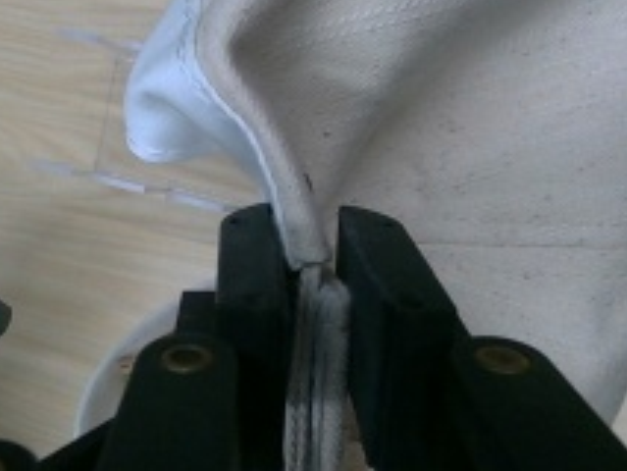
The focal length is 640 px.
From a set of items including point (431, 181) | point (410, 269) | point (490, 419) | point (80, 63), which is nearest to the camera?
point (490, 419)

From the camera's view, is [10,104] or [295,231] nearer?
[295,231]

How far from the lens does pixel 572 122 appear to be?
16.4cm

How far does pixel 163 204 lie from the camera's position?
357 mm

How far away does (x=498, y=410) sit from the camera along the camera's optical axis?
0.218 ft

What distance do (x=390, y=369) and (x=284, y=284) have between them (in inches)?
0.73

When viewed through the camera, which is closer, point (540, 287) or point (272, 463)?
point (272, 463)

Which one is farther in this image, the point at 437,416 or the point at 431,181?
the point at 431,181

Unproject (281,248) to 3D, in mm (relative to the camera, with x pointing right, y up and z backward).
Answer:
(-5, -2, -96)

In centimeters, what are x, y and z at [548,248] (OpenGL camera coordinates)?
(5.8, -0.3, -16.6)

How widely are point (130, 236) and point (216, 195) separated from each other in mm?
58

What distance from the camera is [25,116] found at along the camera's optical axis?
0.368 metres

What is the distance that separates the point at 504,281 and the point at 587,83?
53 mm

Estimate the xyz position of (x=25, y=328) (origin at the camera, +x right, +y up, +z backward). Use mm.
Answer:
(-179, -58, -382)

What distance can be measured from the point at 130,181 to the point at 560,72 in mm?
257

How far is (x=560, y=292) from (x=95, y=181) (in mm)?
276

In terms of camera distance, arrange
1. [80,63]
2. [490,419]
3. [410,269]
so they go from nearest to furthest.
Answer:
[490,419] → [410,269] → [80,63]

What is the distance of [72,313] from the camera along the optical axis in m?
0.375

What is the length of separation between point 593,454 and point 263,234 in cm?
5.5

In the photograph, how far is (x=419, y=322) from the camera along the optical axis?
78mm

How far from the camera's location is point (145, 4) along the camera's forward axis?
1.139ft

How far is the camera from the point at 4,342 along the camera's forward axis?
0.386 m

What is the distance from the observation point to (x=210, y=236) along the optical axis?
0.354 metres
